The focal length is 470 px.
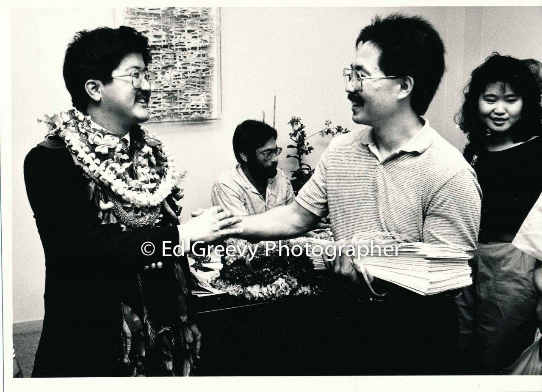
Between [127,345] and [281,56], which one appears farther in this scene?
[281,56]

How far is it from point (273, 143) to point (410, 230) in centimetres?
119

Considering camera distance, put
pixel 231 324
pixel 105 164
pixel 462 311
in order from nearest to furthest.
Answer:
pixel 105 164
pixel 231 324
pixel 462 311

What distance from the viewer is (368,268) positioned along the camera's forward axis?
159 cm

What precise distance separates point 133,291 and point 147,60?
2.49ft

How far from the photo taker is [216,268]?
198 cm

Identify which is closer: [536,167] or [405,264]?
[405,264]

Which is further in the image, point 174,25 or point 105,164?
point 174,25

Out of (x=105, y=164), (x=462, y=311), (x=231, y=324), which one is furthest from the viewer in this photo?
(x=462, y=311)

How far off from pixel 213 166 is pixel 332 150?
2.86 feet

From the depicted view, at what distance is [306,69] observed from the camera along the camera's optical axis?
2.32 metres

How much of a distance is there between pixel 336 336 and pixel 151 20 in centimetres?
152

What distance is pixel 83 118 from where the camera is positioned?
57.2 inches

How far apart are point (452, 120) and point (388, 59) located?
70 cm

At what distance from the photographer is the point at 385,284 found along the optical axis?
5.22ft

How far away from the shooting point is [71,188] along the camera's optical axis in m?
1.37

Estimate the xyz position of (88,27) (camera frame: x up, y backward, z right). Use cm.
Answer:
(62, -175, -67)

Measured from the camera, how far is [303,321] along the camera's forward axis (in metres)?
1.87

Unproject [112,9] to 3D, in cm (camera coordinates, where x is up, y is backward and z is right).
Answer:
(71, -181, -60)

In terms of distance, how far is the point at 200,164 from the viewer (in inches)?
94.7

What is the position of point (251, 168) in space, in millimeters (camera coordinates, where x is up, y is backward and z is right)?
(148, -2598, -105)

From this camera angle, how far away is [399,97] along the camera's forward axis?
1.60 meters

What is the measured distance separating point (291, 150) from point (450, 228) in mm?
1198
